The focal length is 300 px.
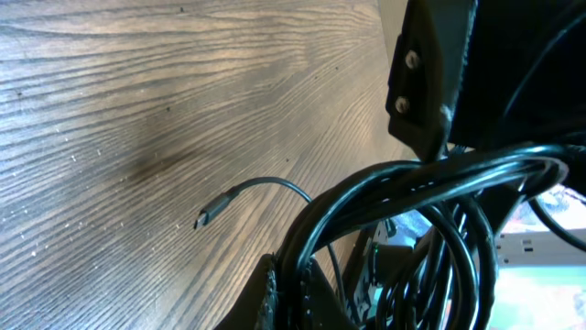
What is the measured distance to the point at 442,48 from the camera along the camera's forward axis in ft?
0.353

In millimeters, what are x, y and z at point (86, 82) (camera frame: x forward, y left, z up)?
(160, 113, 45)

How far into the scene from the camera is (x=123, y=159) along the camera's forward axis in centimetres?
17.5

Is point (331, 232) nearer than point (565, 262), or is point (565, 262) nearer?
point (331, 232)

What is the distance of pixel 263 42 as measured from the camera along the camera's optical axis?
1.021 feet

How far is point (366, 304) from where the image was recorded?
42.8 cm

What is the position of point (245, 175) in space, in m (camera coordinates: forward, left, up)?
(0.270, 0.043, -0.009)

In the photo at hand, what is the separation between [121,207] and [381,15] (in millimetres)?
852

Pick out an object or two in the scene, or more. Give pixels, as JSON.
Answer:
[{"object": "cables", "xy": [430, 183]}]

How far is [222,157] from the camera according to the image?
9.71 inches

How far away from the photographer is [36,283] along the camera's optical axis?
13.6 cm

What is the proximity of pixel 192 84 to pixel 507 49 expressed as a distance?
19.5 cm

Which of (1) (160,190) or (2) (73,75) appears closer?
(2) (73,75)

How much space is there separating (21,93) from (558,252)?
477 millimetres

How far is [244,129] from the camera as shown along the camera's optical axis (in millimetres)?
273

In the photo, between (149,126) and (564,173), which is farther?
(149,126)

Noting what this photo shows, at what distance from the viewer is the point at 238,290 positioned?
0.819ft

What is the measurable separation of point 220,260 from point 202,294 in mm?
28
